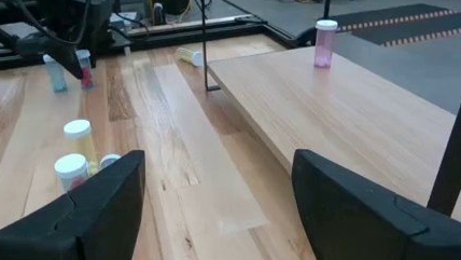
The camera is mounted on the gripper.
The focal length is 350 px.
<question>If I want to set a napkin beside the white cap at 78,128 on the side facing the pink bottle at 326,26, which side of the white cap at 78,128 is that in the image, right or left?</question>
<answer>Right.</answer>
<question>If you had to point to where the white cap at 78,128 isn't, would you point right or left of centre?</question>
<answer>Right.</answer>
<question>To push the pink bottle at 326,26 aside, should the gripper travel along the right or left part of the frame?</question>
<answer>Right.</answer>
